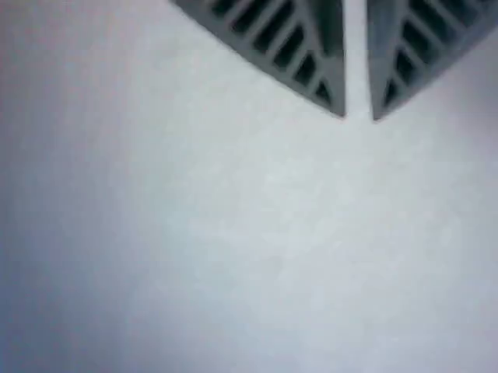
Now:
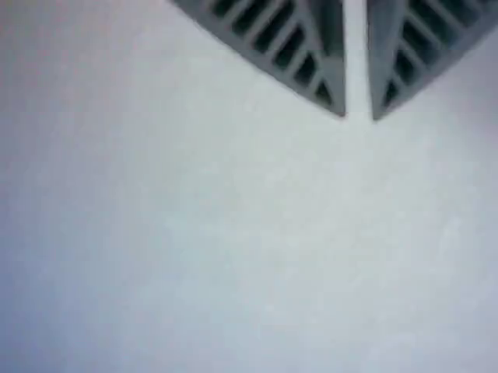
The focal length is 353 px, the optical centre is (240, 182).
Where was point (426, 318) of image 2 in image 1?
[424, 316]
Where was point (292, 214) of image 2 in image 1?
[293, 214]
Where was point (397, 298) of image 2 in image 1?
[396, 296]
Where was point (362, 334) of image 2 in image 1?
[362, 332]
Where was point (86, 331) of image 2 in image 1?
[90, 330]
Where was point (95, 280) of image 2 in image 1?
[98, 280]
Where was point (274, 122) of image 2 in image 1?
[274, 122]
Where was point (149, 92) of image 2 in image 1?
[151, 93]
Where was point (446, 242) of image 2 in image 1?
[444, 241]
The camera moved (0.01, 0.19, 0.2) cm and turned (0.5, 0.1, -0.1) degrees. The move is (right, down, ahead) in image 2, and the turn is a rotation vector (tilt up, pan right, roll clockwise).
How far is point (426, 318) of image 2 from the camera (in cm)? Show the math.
In image 1: (424, 316)
Lens distortion: small
With the camera's turn undone = (424, 316) rotated by (-0.5, -0.1, 0.1) degrees = (424, 320)
Disparity in x = 424 − 426 = -2 px, too small to triangulate
Depth ≈ 17.1 cm
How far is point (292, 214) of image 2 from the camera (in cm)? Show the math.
In image 1: (293, 214)
Lens distortion: small
With the camera's turn undone = (293, 214) rotated by (-0.5, -0.1, 0.1) degrees = (292, 217)
Disparity in y = 217 − 214 = 3 px, too small to triangulate
Depth ≈ 18.4 cm
